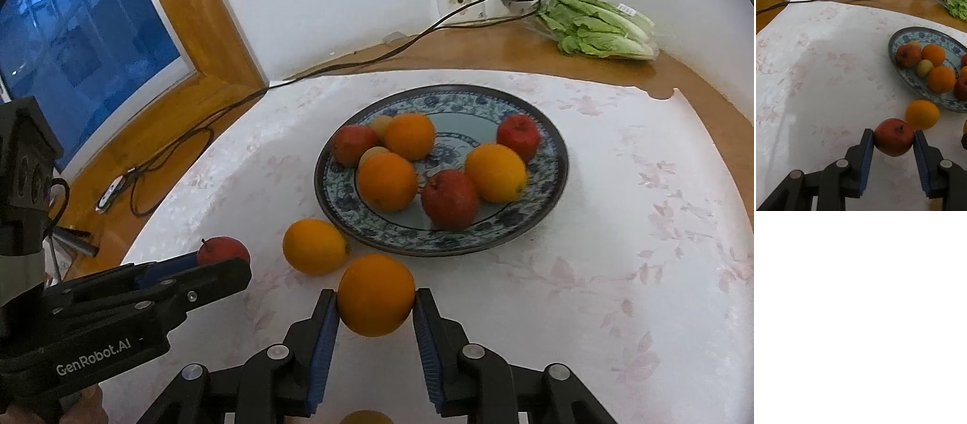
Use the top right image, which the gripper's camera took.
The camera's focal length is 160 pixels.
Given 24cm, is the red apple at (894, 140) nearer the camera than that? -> Yep.
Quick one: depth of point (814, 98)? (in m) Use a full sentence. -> The estimated depth of point (814, 98) from the camera is 0.169m.
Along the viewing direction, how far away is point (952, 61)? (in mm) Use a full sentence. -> Point (952, 61) lies at roughly 224mm from the camera.
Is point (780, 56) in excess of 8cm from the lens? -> Yep.
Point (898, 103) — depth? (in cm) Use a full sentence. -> The range from the camera to point (898, 103) is 17.7cm.
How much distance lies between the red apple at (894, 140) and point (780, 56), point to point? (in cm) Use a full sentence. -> distance from the red apple at (894, 140) to point (780, 56) is roughly 19.4cm
